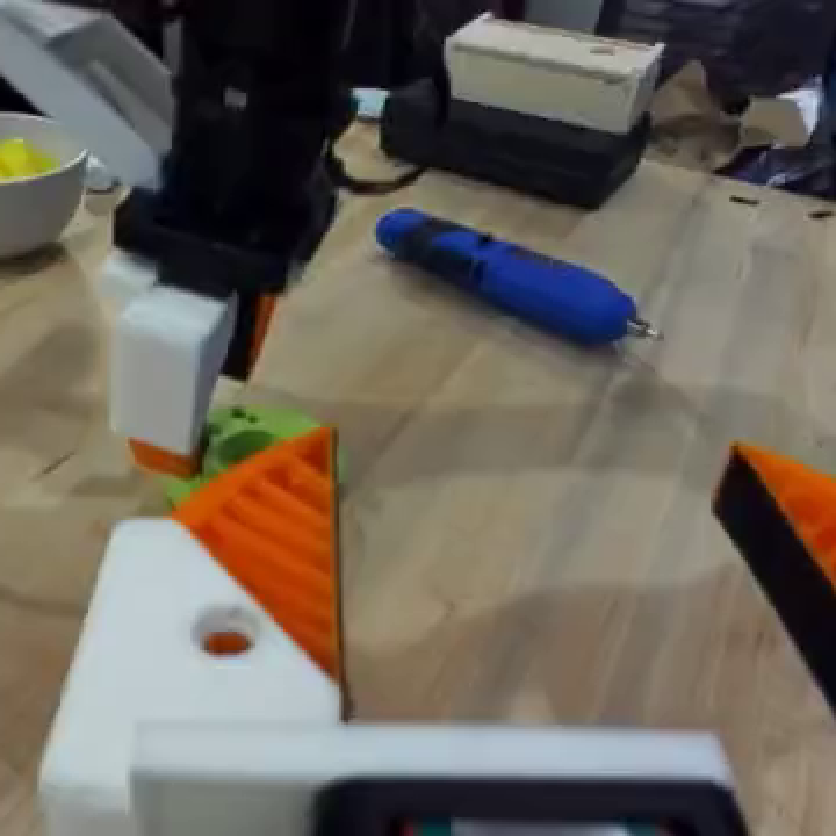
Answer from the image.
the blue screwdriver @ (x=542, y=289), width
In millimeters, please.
~43 millimeters
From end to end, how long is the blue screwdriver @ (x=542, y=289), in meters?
~0.222 meters
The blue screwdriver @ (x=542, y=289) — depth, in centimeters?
~56.7 centimeters
